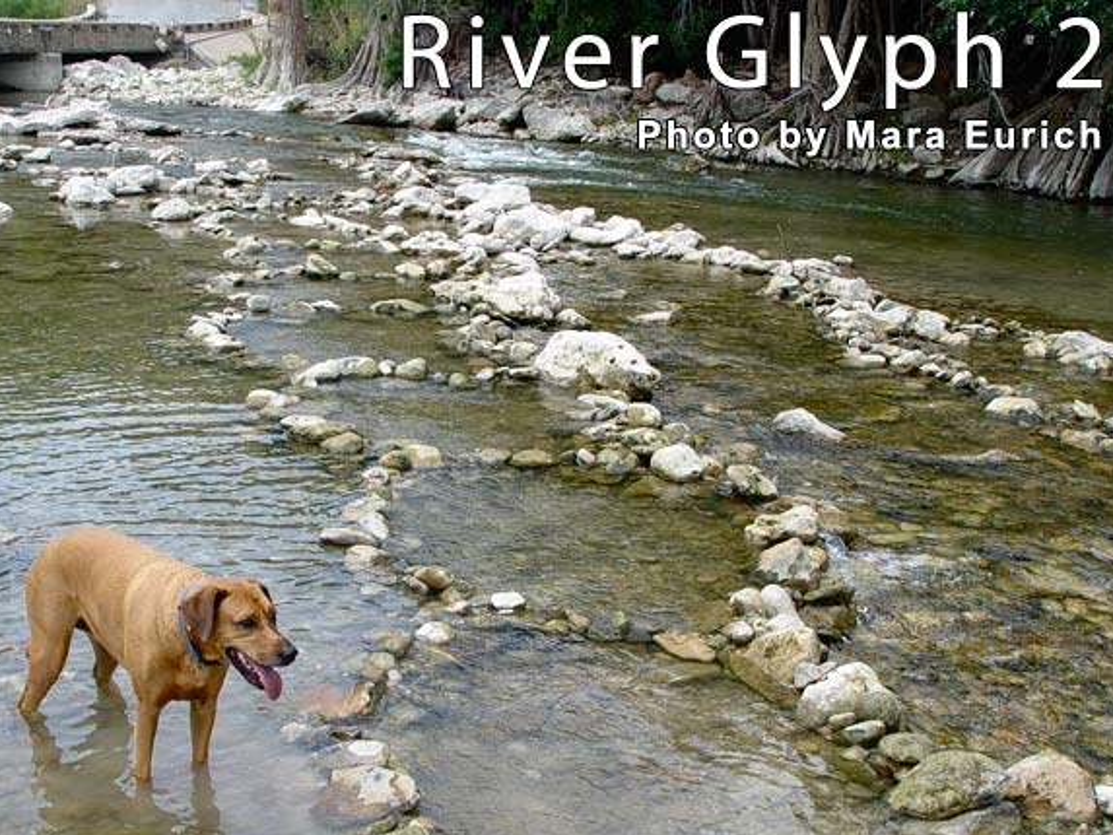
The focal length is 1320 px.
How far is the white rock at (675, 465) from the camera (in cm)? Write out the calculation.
Edges: (649, 463), (707, 463)
Actual size ≈ 37.8 cm
Size in the image = 707 − 649 = 58 px
Depth = focal length × actual size / size in the image = 1320 × 37.8 / 58 = 860.3 cm
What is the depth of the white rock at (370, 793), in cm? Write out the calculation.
Edges: (320, 801), (418, 786)
Actual size ≈ 36.4 cm
Size in the image = √((418 − 320)² + (801 − 786)²) = 99 px
Depth = focal length × actual size / size in the image = 1320 × 36.4 / 99 = 485.3 cm
